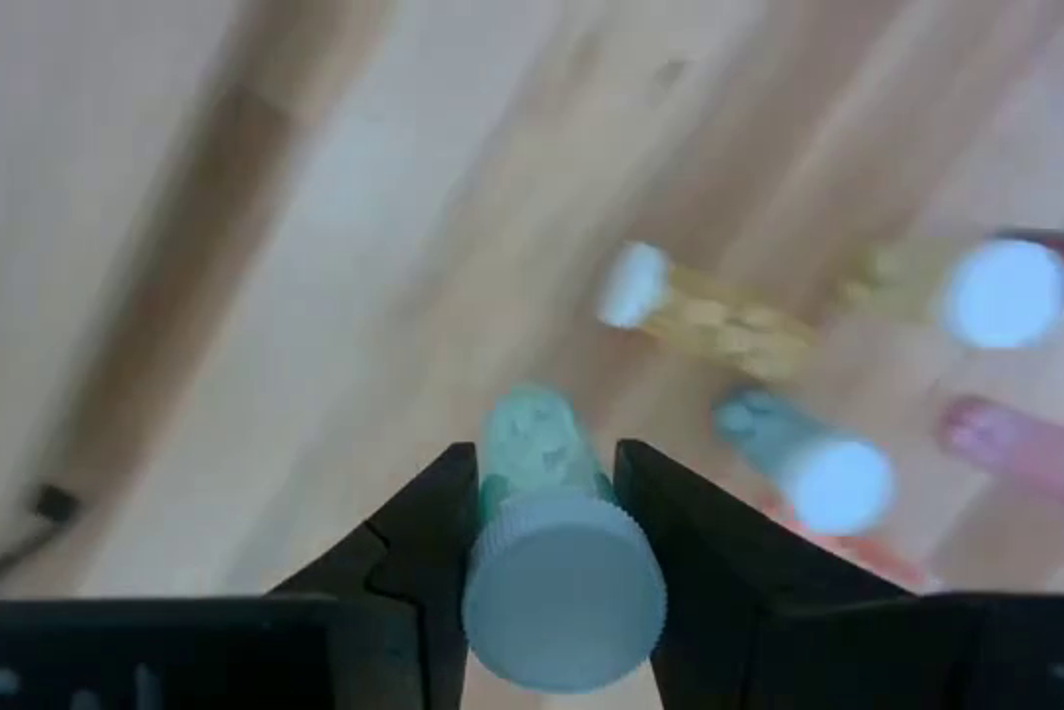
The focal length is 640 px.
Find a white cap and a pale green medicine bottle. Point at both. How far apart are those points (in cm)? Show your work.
White cap: pixel (562, 584), depth ≈ 7.3 cm
Pale green medicine bottle: pixel (534, 438), depth ≈ 10.0 cm
Gap across the image ≈ 1.4 cm
Depth gap = 10.0 - 7.3 = 2.7 cm
Straight-line distance = sqrt(gap across the image^2 + depth gap^2) = sqrt(1.4^2 + 2.7^2) = 3.0 cm
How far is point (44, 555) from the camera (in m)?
0.231
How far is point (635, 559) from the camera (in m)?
0.073
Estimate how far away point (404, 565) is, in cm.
6.5
